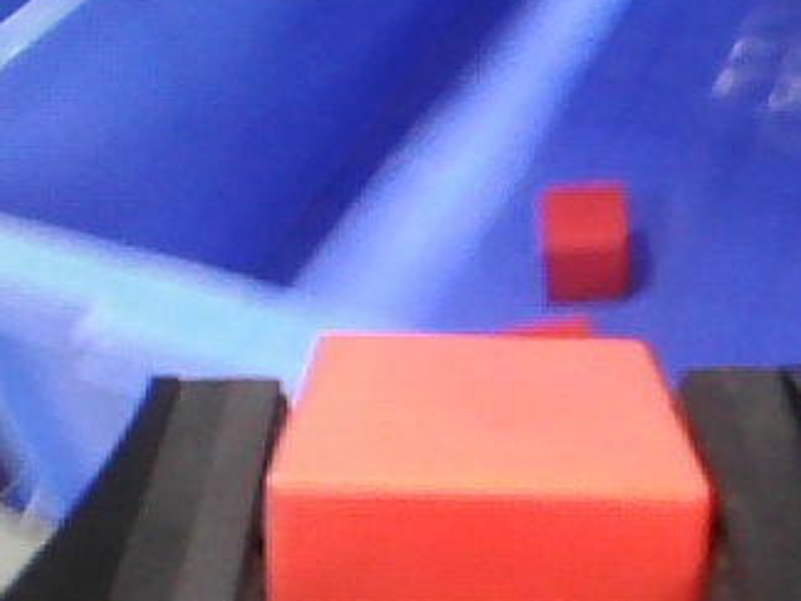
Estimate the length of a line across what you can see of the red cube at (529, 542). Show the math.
Actual span ~ 3.3 cm
Edge pixels: (265, 542), (708, 542)
Span in pixels = 708 - 265 = 443 px
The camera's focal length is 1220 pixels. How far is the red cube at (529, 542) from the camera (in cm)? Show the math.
Distance from the camera = focal length * actual span / span in pixels = 1220 * 3.3 / 443 = 9.1 cm
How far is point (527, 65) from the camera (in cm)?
65.6
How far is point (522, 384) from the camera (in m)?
0.11
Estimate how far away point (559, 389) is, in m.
0.11
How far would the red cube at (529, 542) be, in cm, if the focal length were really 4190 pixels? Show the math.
Distance from the camera = focal length * actual span / span in pixels = 4190 * 3.3 / 443 = 31.2 cm
